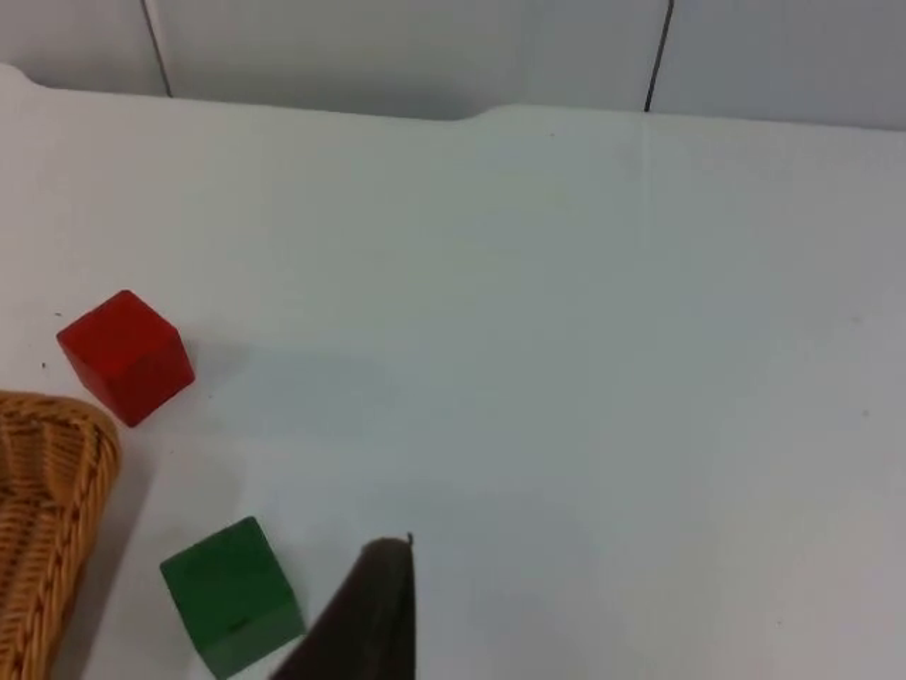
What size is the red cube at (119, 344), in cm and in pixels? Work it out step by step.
Real size: about 6.7 cm
Opposite edges: (93, 309), (164, 402)
Apparent size = sqrt((164 - 93)^2 + (402 - 309)^2) = 117 px
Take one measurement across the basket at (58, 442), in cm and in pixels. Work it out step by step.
Real size: about 11.8 cm
Opposite edges: (60, 398), (60, 638)
Apparent size = 638 - 398 = 240 px
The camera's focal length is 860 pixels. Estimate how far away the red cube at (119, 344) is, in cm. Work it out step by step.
Distance = focal length * real size / apparent size = 860 * 6.7 / 117 = 49.2 cm
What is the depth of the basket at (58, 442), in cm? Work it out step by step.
Distance = focal length * real size / apparent size = 860 * 11.8 / 240 = 42.3 cm
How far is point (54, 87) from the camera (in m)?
0.748
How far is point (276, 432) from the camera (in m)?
0.515
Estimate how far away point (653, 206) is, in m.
0.637
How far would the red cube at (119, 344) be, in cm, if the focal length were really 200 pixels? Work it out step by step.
Distance = focal length * real size / apparent size = 200 * 6.7 / 117 = 11.5 cm
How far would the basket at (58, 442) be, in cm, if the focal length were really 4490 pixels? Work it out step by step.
Distance = focal length * real size / apparent size = 4490 * 11.8 / 240 = 220.8 cm
